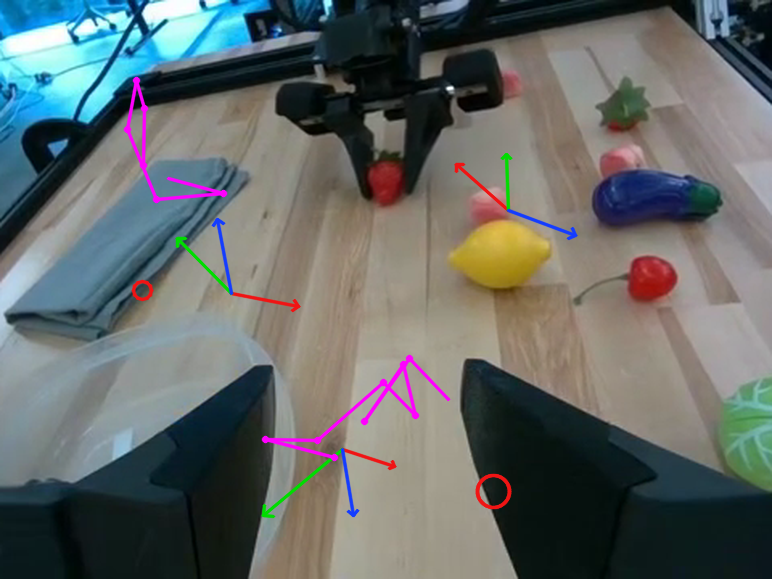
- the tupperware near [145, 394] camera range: 35.8 cm
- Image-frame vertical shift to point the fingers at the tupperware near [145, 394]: down
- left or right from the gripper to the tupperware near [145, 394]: left
